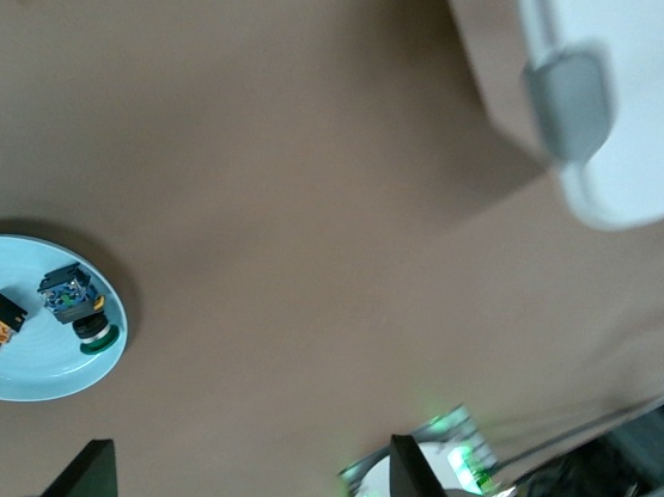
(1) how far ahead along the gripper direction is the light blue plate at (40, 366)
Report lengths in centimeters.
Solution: 29.0 centimeters
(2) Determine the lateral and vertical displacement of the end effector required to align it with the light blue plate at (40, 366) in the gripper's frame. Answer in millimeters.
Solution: 234 millimeters to the left, 59 millimeters down
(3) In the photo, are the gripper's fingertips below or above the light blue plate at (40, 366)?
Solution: below
